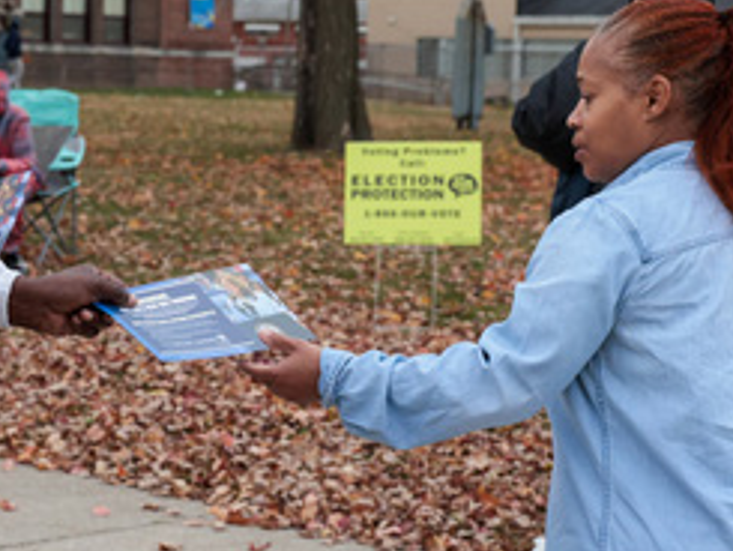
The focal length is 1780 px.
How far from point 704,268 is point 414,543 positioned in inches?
169

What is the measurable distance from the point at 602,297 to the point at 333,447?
5505mm

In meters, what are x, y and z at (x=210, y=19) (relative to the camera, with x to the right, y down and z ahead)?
(-4.81, -7.94, 54.81)

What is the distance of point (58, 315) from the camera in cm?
275

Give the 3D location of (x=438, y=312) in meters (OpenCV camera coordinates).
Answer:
(0.44, 0.23, 11.34)

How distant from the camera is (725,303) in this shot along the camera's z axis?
2.57 m

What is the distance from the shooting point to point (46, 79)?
159 feet

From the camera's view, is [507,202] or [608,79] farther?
[507,202]

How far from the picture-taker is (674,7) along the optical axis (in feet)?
8.69

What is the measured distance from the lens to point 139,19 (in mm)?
52114

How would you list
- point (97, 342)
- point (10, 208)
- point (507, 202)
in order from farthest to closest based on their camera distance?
point (507, 202) > point (97, 342) > point (10, 208)

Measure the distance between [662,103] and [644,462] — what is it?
519mm

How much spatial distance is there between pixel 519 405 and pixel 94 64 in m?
49.3

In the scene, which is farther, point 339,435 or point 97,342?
point 97,342

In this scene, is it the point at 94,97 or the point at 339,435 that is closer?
the point at 339,435

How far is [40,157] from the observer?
13.4 m

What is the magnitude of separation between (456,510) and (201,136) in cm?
1749

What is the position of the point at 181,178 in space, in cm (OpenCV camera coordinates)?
(-189, -99, 1808)

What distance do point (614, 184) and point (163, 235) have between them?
11.7 meters

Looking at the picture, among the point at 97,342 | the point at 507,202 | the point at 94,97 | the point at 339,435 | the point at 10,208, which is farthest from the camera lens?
the point at 94,97

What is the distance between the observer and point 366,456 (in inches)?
310

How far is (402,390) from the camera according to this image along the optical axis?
105 inches

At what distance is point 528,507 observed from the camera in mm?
7122
